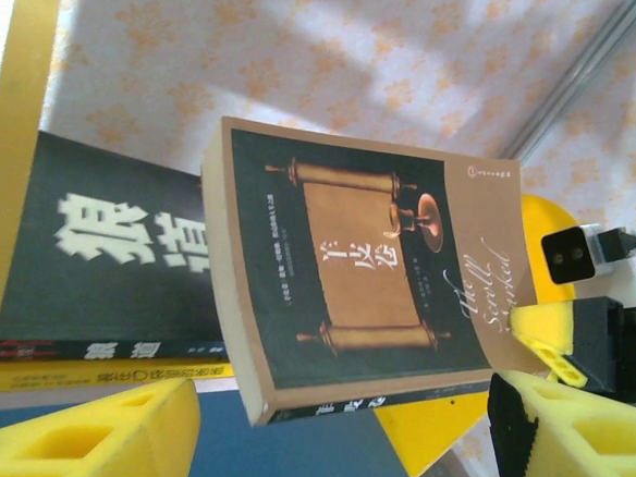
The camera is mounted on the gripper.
Along the image's vertical axis, the dark book near (119, 257) is displaced from the yellow-covered book near (107, 379) in this direction: up.
For the dark book near (119, 257) to be centred across the width of the image, it must move to the right.
In order to be centred horizontally, the yellow-covered book near (107, 379) would have to be shifted to the right.
